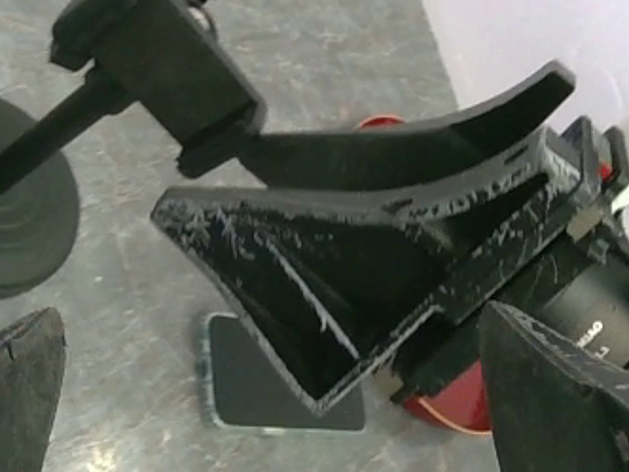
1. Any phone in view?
Yes.
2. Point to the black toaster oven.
Can't see any black toaster oven.
